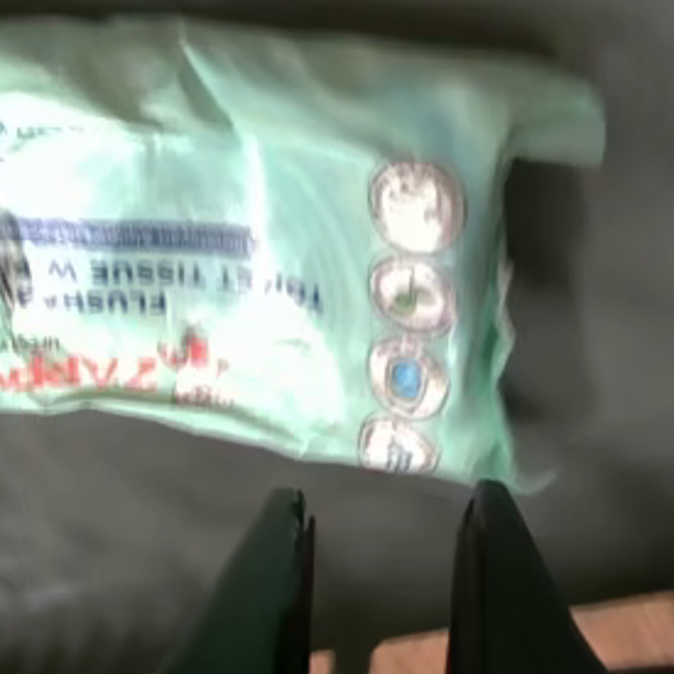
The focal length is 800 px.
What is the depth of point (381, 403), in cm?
12.9
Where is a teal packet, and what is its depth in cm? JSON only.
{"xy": [216, 187], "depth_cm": 12.1}
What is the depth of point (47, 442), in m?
0.187
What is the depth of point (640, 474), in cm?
15.5
